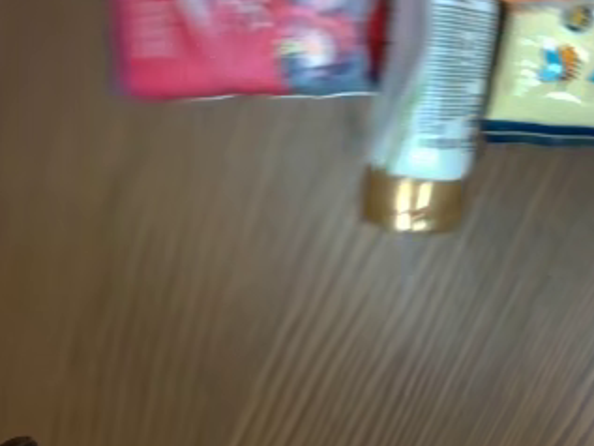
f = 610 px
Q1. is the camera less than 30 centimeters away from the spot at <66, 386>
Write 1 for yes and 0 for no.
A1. 0

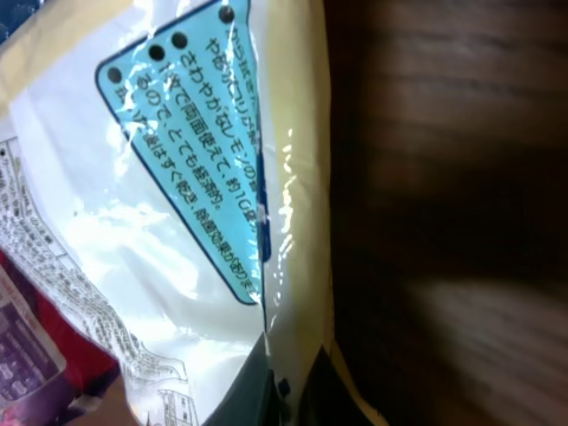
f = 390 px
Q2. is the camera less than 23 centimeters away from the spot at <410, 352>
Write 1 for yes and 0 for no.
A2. 1

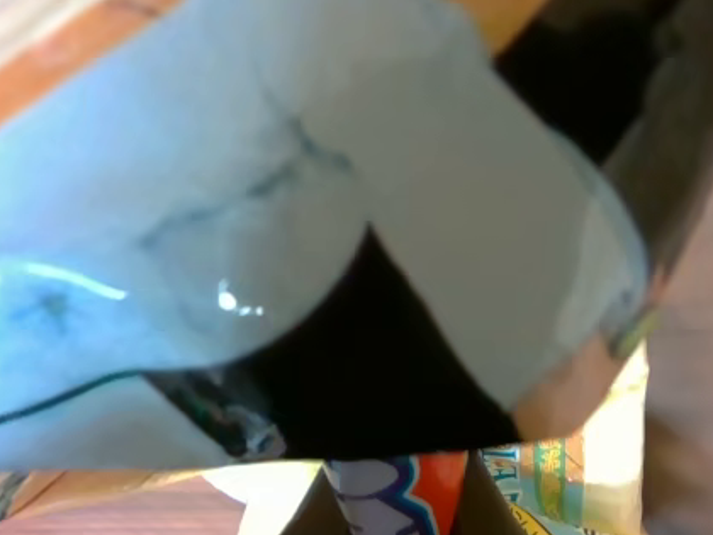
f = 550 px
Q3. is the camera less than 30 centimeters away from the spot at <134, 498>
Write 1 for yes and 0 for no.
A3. 1

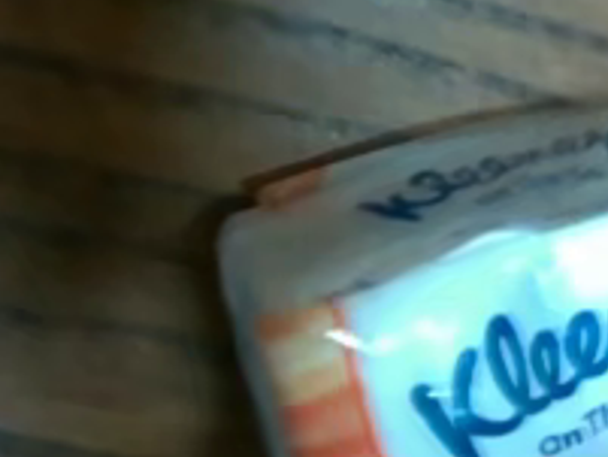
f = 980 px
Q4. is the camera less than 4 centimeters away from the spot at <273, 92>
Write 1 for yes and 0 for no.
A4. 0

